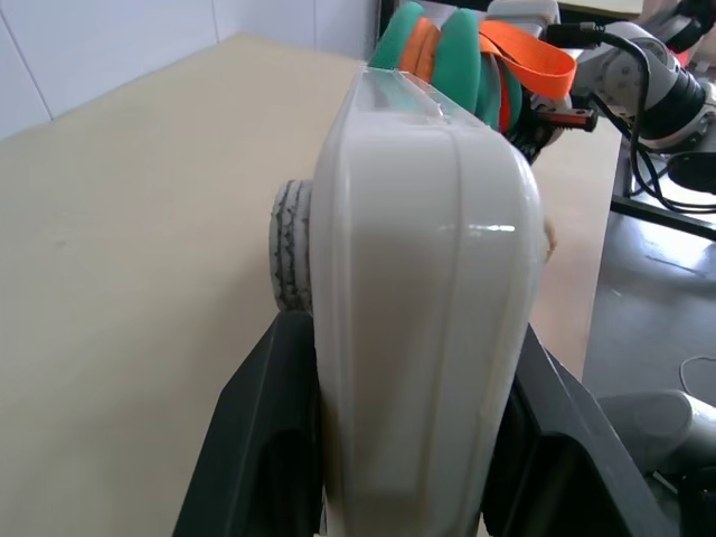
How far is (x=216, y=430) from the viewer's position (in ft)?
0.190

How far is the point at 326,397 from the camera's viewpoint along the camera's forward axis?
60 millimetres

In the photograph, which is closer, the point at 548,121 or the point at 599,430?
the point at 599,430

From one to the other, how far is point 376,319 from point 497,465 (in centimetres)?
2.8

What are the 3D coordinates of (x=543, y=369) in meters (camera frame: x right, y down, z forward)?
(0.026, 0.014, 0.062)

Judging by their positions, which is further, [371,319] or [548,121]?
[548,121]

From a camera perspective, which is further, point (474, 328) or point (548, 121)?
point (548, 121)

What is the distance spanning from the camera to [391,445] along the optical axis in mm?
60

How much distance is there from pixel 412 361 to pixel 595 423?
0.082 feet

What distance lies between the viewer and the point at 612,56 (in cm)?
32.5

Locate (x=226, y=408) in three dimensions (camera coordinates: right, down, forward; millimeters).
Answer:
(-18, 19, 60)

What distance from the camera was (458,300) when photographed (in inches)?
2.19

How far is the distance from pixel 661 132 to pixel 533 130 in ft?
0.445

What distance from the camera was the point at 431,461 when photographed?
0.199 feet

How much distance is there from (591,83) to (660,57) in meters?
0.046

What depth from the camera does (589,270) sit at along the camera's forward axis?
0.422 meters

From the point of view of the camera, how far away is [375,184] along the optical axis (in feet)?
0.185

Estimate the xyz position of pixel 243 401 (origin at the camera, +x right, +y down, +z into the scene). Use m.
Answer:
(-0.016, 0.018, 0.060)

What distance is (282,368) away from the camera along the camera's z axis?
63 millimetres
